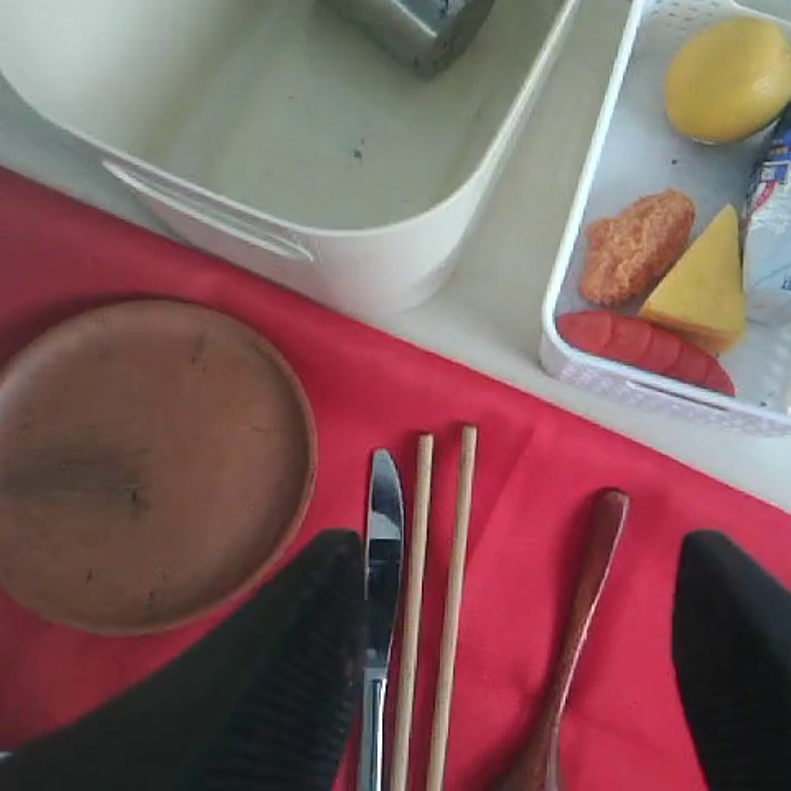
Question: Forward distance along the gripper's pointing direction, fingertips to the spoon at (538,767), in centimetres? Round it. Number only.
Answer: 17

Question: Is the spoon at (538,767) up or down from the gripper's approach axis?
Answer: down

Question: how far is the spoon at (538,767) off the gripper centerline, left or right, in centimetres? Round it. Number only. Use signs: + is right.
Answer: 1

